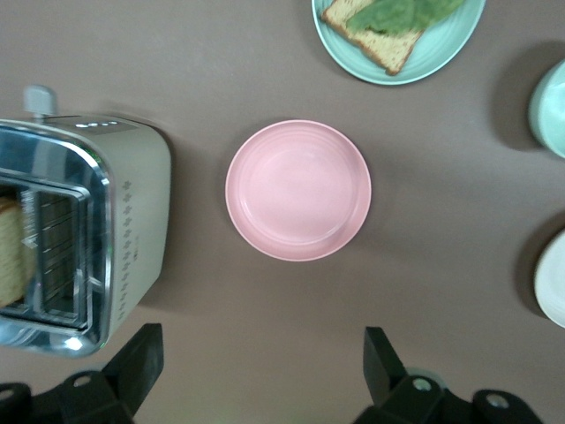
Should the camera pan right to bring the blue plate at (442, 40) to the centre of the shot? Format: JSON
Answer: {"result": "yes"}
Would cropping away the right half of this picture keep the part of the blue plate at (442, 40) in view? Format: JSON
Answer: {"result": "no"}
